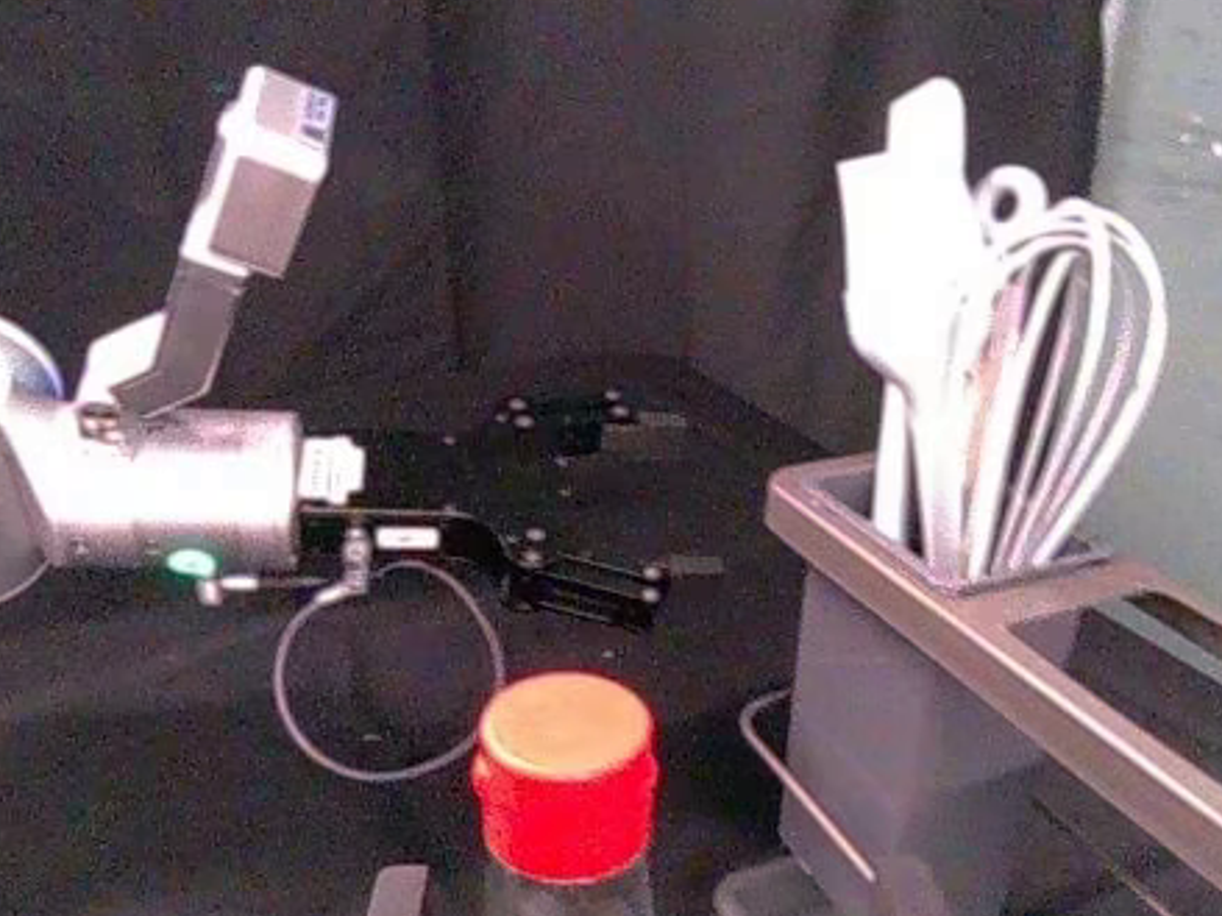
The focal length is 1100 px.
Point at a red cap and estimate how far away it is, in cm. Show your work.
Pixel: (563, 767)
Opposite edges: (565, 675), (565, 881)
Size in pixels = 881 - 675 = 206 px
Real size ~ 3.4 cm
Distance = focal length * real size / size in pixels = 1100 * 3.4 / 206 = 18.2 cm
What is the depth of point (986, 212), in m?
0.272
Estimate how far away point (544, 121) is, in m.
0.795
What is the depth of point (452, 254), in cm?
82.0
